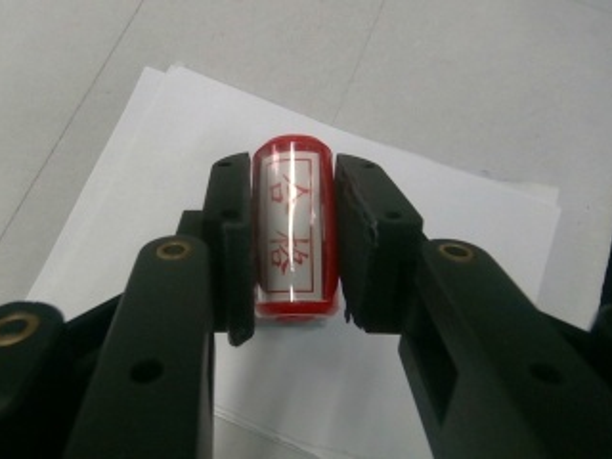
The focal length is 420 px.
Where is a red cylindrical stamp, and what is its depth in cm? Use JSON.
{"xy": [293, 186], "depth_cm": 10.6}
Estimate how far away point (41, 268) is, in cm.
14.2
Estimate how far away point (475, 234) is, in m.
0.146
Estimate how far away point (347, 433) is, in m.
0.129
